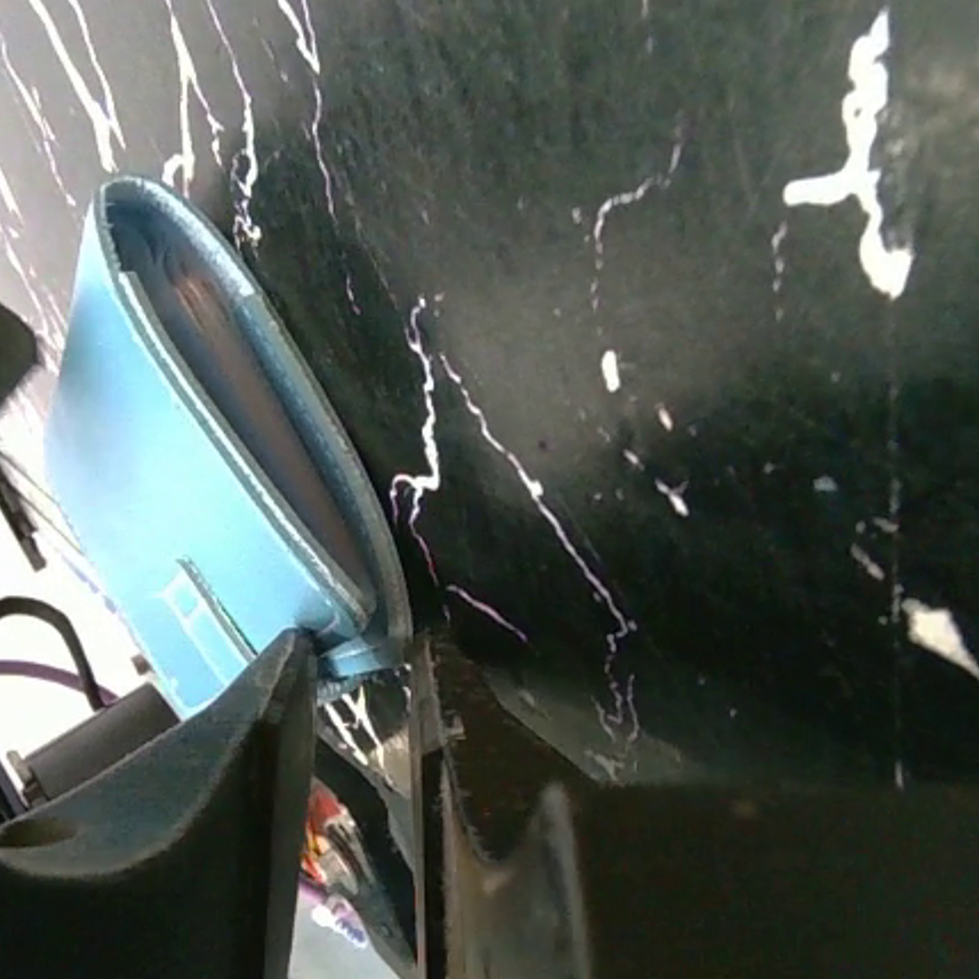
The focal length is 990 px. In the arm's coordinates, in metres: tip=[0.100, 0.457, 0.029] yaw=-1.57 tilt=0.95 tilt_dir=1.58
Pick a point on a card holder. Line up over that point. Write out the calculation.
Card holder: pixel (172, 468)
Going straight down, the gripper lands at: (358, 652)
Offset right in the picture ≈ -0.036 m
Offset up in the picture ≈ 0.016 m
Picture right, in the arm's axes = (cos(yaw), sin(yaw)) = (cos(-1.57), sin(-1.57)) = (0.001, -1.000)
Picture up, in the arm's axes = (-sin(yaw), cos(yaw)) = (1.000, 0.001)
Move = offset right · picture right + offset up · picture up = -0.036 · (0.001, -1.000) + 0.016 · (1.000, 0.001) = (0.016, 0.036) m
New position = tip + move = (0.100, 0.457) + (0.016, 0.036) = (0.116, 0.493) m
Distance to move = √(0.016² + 0.036²) = 0.039 m
Lined up before moving (within 0.02 m)? 0.039 ≥ 0.02, so no
